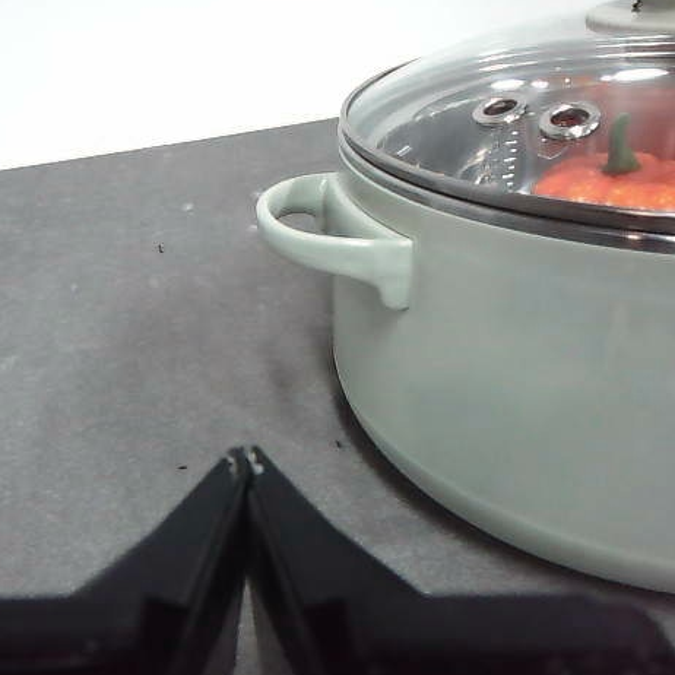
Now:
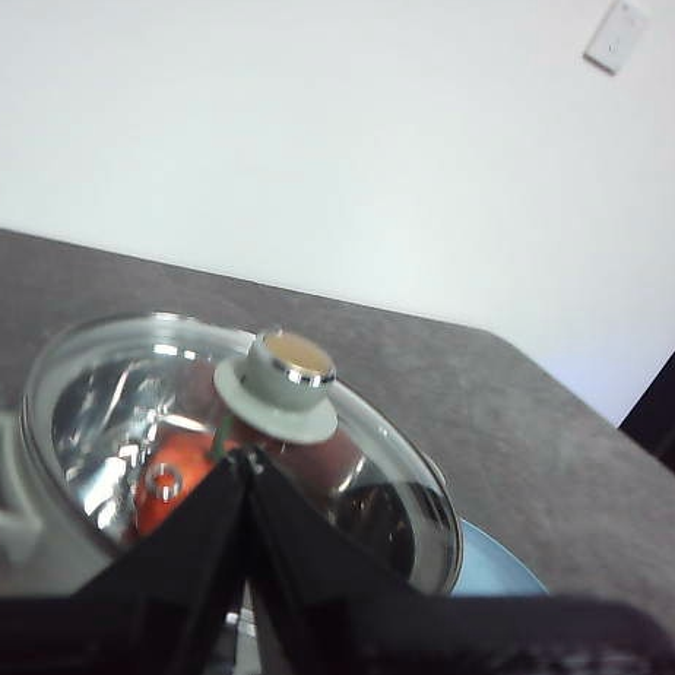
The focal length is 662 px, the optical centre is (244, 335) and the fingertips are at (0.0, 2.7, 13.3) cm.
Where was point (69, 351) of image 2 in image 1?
[375, 108]
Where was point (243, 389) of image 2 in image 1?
[643, 12]
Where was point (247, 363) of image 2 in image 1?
out of view
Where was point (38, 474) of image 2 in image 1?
[386, 184]
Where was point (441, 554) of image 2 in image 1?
out of view
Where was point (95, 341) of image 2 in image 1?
[400, 89]
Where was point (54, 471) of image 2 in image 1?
[401, 169]
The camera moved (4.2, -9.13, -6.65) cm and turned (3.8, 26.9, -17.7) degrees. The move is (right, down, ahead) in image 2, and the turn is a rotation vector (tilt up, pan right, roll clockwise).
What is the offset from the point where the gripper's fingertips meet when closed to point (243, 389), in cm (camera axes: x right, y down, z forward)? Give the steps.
In image 1: (643, 12)
Lens distortion: small
With the camera's turn undone = (643, 12) rotated by (-3.8, -26.9, 17.7) degrees = (348, 179)
Parallax in y = 179 − 389 = -210 px
Pixels from centre = 179 − 335 = -156 px
Depth = (focal length × move down − pixels from centre × move ahead) ÷ parallax = (662 × (-9.13) − (-156) × (-6.65)) ÷ (-210) = (-6044.06 − 1037.4) ÷ (-210) = -7081.46 ÷ (-210) = 33.7 cm
Right of the camera = (x − centre x) × depth ÷ focal length = (243 − 244) × 33.7 ÷ 662 = -0.1 cm
Down from the camera = (y − centre y) × depth ÷ focal length = (389 − 335) × 33.7 ÷ 662 = 2.7 cm
From the fingertips = (right, down, depth) − fingertips = (-0.1, 2.7, 33.7) − (0.0, 2.7, 13.3) = (-0.1, 0.0, 20.4) cm
Between the fingers? no
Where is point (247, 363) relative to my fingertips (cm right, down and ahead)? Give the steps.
In image 1: out of view, so can't triangulate
Depth ≈ 33.6 cm
Right of the camera = (x − centre x) × depth ÷ focal length = (247 − 244) × 33.6 ÷ 662 = 0.2 cm
Down from the camera = (y − centre y) × depth ÷ focal length = (363 − 335) × 33.6 ÷ 662 = 1.4 cm
From the fingertips = (right, down, depth) − fingertips = (0.2, 1.4, 33.6) − (0.0, 2.7, 13.3) = (0.2, -1.3, 20.3) cm
Between the fingers? no
